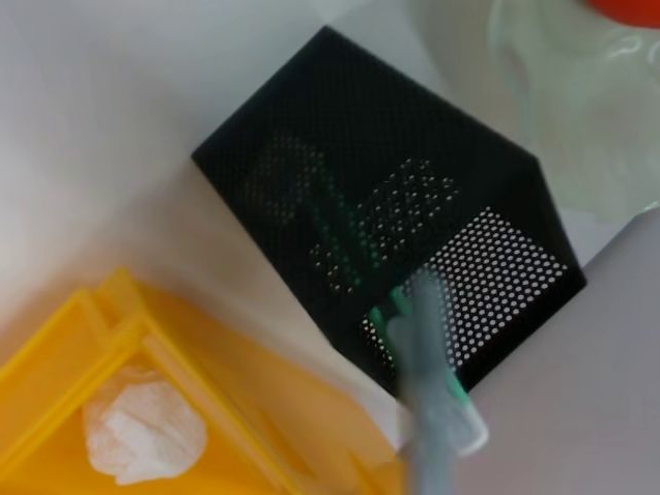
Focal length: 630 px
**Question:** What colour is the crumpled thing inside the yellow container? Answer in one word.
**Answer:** White

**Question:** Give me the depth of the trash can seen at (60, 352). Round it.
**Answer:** 20 centimeters

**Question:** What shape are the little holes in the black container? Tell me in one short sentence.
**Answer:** The holes are round.

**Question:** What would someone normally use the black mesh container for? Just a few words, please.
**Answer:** Holding pens and stationery

